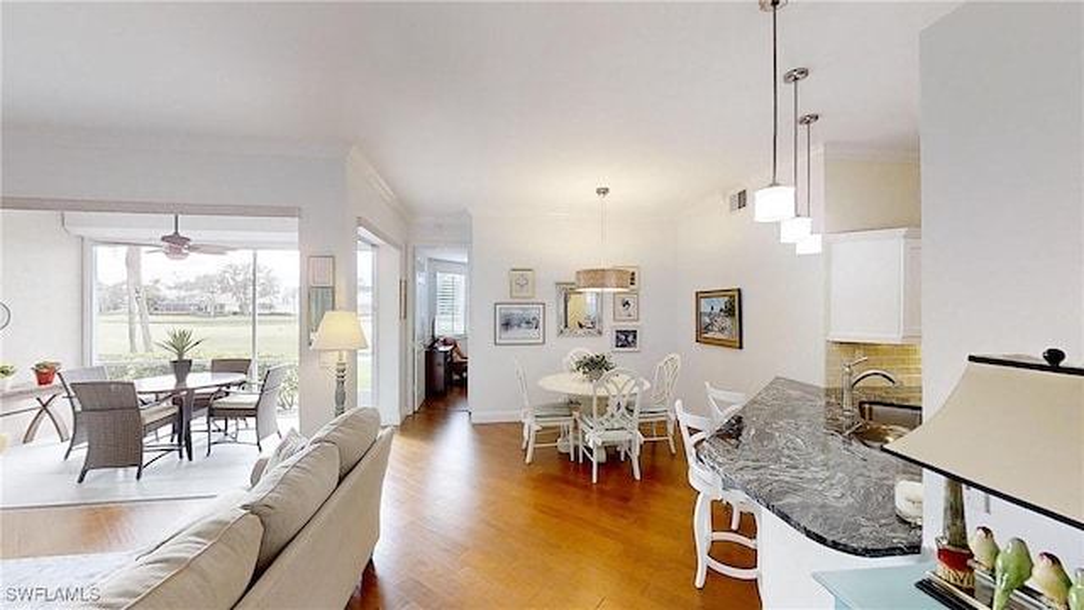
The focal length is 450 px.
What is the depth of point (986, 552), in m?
0.899
